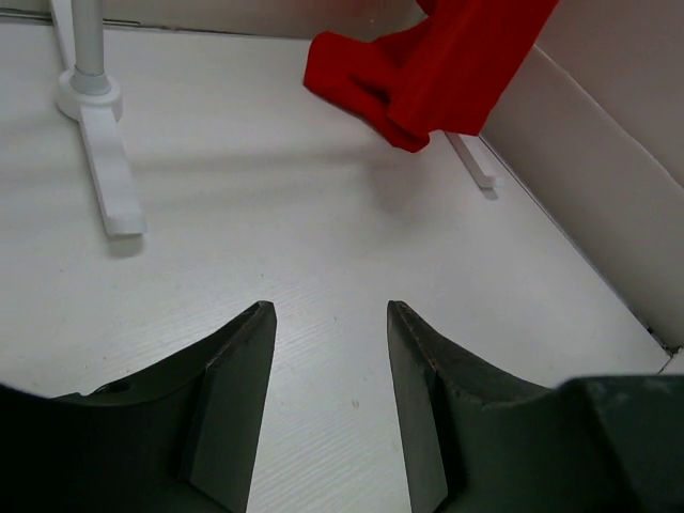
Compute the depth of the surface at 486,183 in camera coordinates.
63.7 centimeters
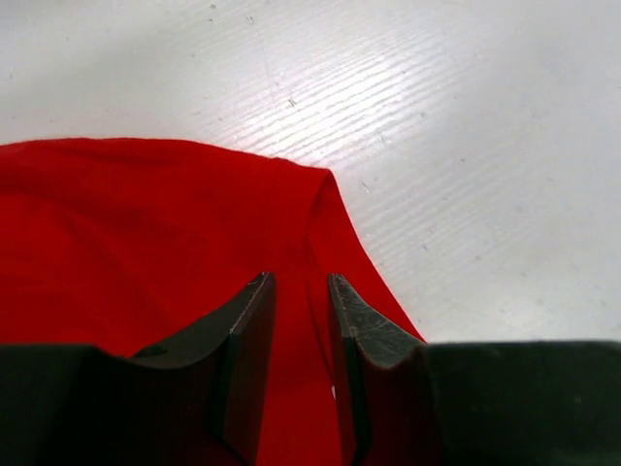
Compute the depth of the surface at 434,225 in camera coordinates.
18.1 centimeters
